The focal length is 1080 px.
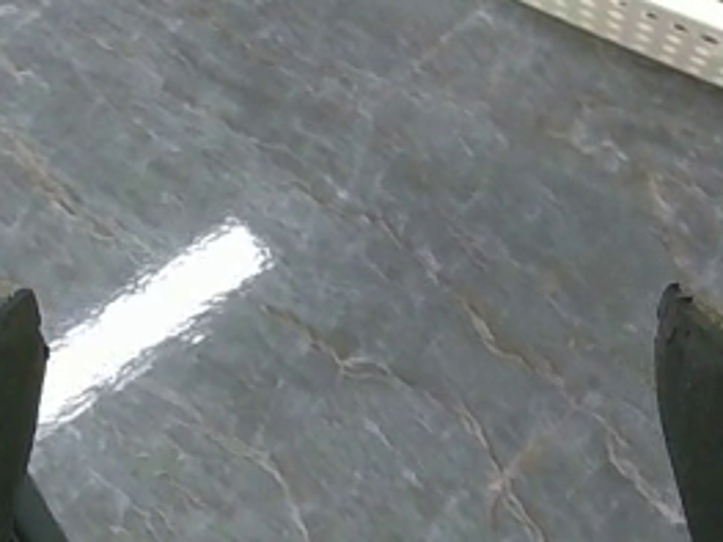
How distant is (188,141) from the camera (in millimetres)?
426

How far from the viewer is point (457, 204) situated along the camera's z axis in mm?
416

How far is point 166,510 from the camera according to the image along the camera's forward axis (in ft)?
1.289

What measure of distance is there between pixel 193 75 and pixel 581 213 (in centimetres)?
16.4

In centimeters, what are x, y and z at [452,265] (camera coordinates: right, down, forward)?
(3.4, -0.3, 41.0)

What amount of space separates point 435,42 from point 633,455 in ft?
0.581

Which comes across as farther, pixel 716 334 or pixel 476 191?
pixel 476 191

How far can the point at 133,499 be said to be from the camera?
39.4cm

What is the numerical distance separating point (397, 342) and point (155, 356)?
0.090m

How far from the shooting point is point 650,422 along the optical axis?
15.48 inches

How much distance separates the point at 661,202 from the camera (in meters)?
0.413

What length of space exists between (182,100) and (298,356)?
11.5 centimetres

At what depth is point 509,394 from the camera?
398 mm

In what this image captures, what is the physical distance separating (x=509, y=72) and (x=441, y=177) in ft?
0.173

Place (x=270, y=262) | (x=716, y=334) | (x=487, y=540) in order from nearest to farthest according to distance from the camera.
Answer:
(x=716, y=334) < (x=487, y=540) < (x=270, y=262)

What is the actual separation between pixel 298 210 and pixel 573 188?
0.107m

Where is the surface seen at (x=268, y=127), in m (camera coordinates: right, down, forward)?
(-0.037, -0.057, 0.427)

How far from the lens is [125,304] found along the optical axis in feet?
1.351

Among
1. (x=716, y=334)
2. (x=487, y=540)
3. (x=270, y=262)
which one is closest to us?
(x=716, y=334)

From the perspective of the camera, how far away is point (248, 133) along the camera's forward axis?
0.426 metres

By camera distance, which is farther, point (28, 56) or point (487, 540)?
point (28, 56)

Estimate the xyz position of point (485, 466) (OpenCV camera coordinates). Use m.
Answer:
(0.044, 0.069, 0.392)

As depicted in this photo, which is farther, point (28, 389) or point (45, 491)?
point (45, 491)
